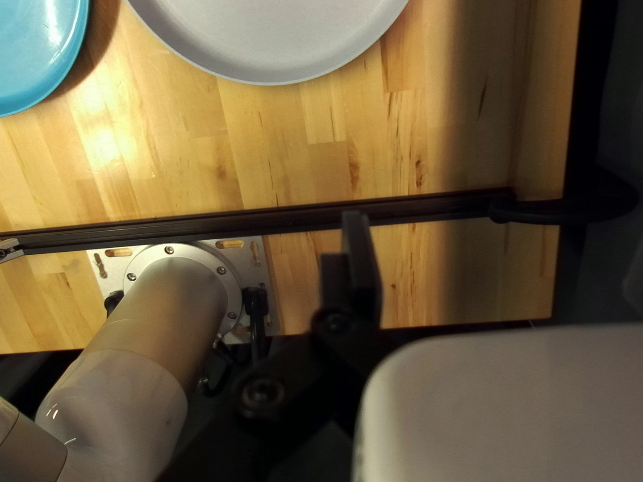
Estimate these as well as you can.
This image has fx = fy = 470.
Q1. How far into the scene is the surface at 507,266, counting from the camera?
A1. Approx. 18.7 inches.

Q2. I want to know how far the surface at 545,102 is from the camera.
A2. Approx. 15.8 inches.

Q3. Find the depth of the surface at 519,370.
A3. Approx. 2.9 inches.

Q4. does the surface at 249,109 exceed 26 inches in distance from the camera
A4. No.

